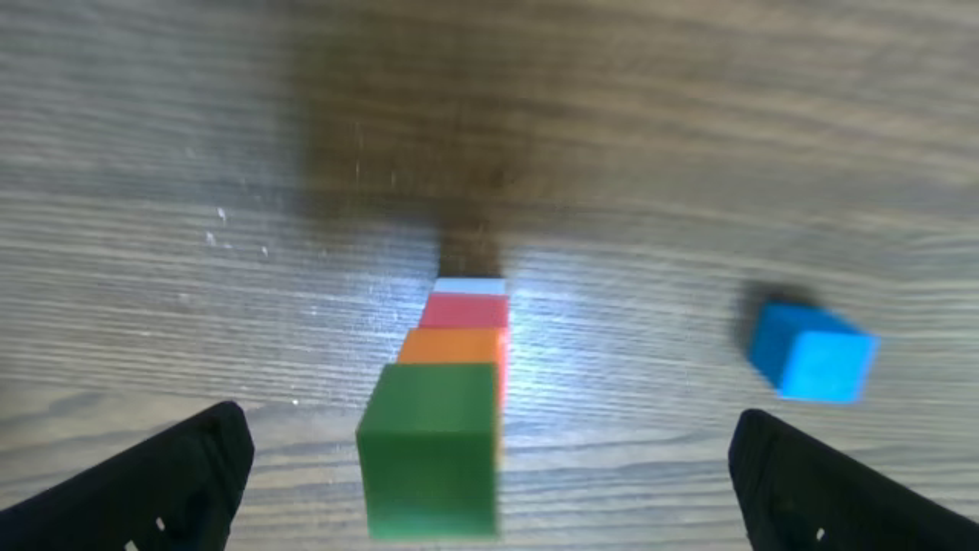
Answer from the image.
(1) In image terms, which way, left or right, should the gripper shift to go from the plain blue cube near (811,352) over to the green cube near (426,430)?
Solution: left
(2) If the arm drove the camera straight at either of the plain blue cube near (811,352) or the green cube near (426,430) at the same speed, which would leave less time to stop before impact?
Solution: the green cube
(3) After a left-right flip of the image, is the plain blue cube near (811,352) to the right or left of the green cube near (426,430)?
Solution: left
